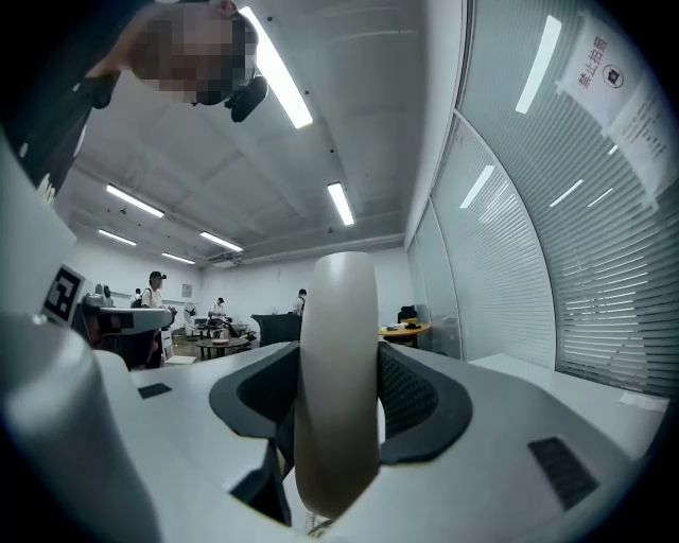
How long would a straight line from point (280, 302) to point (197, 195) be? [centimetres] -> 348 cm
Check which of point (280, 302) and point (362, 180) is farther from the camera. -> point (280, 302)
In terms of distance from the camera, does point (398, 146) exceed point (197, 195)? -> no
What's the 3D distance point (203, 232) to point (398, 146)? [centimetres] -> 414 cm
